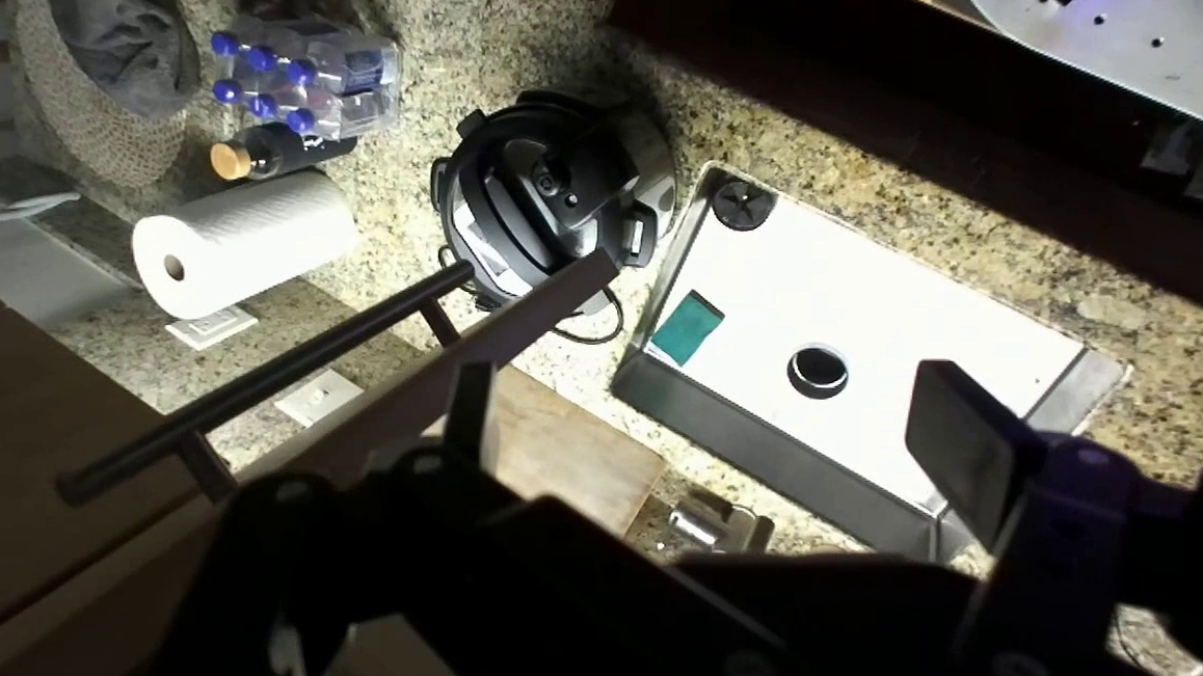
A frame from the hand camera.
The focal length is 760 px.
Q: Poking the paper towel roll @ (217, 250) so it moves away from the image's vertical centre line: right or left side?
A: Right.
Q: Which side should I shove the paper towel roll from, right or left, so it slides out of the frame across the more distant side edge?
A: Left.
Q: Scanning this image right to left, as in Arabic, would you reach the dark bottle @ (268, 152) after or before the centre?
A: After.
